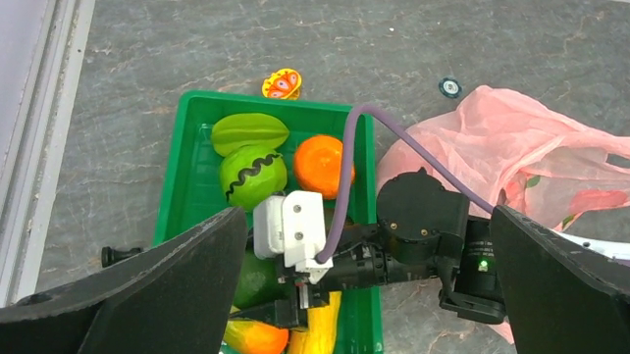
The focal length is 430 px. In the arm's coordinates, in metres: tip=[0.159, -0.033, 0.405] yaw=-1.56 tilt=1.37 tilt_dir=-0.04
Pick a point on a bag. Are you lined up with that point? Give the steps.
Bag: at (521, 153)
Where the gripper would land if lowered straight down: (292, 333)
Error right in the picture ≈ 0.249 m
Error up in the picture ≈ 0.195 m
Picture right, in the arm's axes = (cos(yaw), sin(yaw)) = (cos(-1.56), sin(-1.56)) = (0.011, -1.000)
Picture up, in the arm's axes = (-sin(yaw), cos(yaw)) = (1.000, 0.011)
Move = error right · picture right + error up · picture up = 0.249 · (0.011, -1.000) + 0.195 · (1.000, 0.011) = (0.198, -0.247) m
Target = tip + move = (0.159, -0.033) + (0.198, -0.247) = (0.357, -0.280) m
Length of the move = √(0.198² + (-0.247)²) = 0.317 m
Lined up (within 0.02 m)? 0.317 ≥ 0.02, so no
